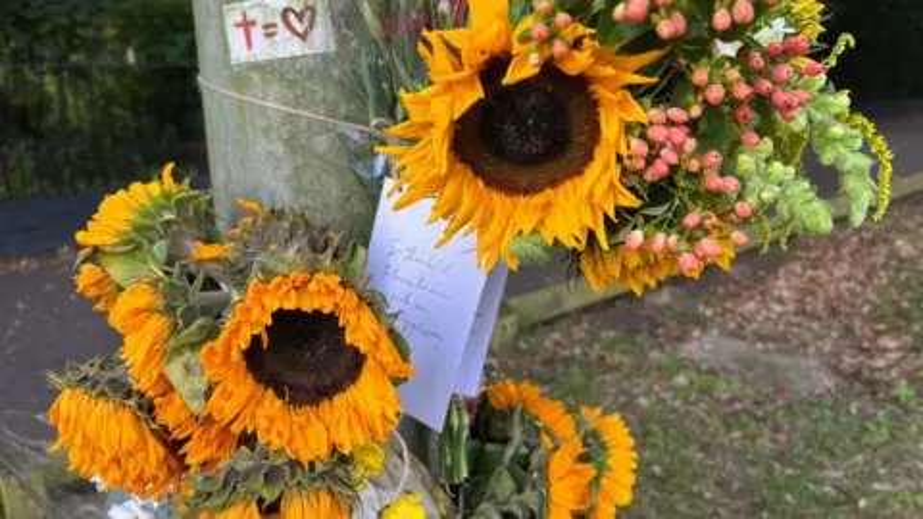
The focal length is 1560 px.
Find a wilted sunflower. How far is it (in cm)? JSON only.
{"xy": [304, 368], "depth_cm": 86.5}
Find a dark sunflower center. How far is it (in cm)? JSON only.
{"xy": [529, 129], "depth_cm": 81.5}
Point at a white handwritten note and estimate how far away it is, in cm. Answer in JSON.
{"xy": [429, 302], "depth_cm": 94.6}
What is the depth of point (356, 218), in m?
0.967
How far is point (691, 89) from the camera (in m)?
0.797
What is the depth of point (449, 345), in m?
0.941
